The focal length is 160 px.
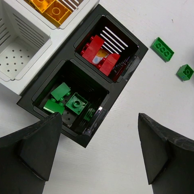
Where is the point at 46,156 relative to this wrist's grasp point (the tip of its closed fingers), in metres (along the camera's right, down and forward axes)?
(-0.038, 0.024, -0.036)

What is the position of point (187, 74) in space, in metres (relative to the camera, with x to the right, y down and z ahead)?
(0.247, -0.062, 0.418)

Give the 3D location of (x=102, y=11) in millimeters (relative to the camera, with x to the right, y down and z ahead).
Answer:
(8, -130, 241)

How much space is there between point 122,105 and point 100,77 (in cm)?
16.8

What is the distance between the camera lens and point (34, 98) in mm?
205

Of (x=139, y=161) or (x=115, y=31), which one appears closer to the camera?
(x=115, y=31)

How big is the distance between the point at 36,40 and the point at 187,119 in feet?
1.381

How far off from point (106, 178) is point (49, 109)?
8.44 inches

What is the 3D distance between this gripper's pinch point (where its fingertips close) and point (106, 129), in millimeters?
224

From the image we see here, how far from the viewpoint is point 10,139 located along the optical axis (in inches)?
3.33

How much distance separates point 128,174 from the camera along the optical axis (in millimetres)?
372

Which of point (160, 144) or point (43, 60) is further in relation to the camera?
point (43, 60)

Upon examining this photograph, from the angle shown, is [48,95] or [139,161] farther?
[139,161]

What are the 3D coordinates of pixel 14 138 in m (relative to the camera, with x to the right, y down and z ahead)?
(-0.043, 0.022, 0.085)

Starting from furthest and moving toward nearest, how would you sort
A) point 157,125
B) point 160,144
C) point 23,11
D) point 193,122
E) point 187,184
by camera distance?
point 193,122 > point 23,11 > point 157,125 > point 160,144 > point 187,184

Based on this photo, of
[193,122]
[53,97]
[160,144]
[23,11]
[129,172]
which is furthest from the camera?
[193,122]

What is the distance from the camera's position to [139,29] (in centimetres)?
41.2

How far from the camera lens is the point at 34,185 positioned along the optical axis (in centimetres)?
9.5

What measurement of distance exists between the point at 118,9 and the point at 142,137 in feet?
1.222

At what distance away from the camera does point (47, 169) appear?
0.378 ft

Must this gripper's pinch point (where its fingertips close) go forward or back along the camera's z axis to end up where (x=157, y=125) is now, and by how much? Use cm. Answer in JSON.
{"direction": "back", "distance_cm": 4.3}

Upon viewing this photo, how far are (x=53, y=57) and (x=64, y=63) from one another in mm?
16

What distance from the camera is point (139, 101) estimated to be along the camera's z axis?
15.54 inches

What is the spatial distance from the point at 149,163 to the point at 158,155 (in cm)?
2.3

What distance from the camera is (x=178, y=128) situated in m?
0.423

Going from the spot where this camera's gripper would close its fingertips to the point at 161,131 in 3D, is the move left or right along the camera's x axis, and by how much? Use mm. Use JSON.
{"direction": "right", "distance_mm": 37}

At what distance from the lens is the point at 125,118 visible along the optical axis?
1.248 feet
